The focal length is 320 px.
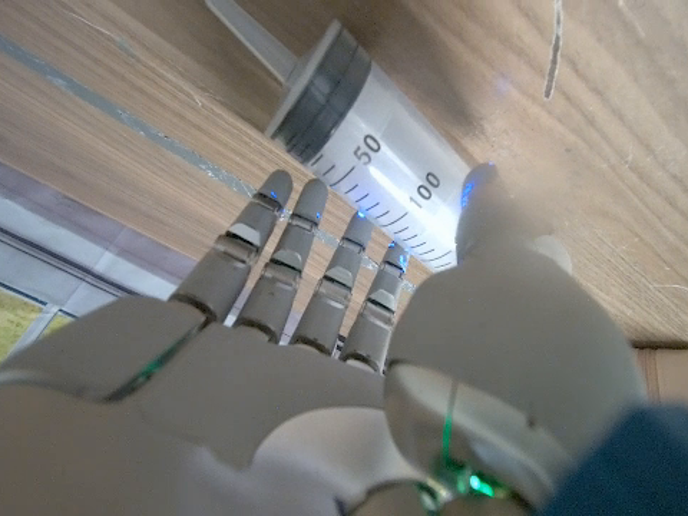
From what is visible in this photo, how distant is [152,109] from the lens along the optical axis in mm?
221

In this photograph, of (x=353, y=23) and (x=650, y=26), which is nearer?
(x=650, y=26)

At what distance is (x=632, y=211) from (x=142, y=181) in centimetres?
37.5

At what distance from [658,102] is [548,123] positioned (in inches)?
1.37

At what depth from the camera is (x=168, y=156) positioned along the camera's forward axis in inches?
10.33

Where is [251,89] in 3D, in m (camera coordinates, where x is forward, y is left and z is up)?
(0.178, 0.050, 0.084)

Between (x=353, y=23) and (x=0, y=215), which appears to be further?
(x=0, y=215)

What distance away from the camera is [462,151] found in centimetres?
16.2

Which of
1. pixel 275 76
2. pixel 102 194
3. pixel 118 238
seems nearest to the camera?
pixel 275 76

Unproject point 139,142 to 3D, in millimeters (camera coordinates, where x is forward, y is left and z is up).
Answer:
(261, 160, 83)

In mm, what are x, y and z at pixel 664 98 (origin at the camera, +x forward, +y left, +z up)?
(115, -117, 53)

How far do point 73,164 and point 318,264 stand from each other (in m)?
0.264

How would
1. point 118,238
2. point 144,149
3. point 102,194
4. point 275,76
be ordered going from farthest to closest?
point 118,238 → point 102,194 → point 144,149 → point 275,76

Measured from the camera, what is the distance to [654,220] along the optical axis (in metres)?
0.156

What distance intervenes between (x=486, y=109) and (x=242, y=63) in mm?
120

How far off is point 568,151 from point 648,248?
8.2 cm

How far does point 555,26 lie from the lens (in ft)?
0.359

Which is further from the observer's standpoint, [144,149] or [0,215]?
[0,215]

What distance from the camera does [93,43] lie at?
19.1 cm

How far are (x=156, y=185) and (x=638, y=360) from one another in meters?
0.441

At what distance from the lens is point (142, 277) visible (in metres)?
0.441

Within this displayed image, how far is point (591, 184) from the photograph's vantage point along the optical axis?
0.500ft

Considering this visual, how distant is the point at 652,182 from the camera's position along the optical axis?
0.141 meters
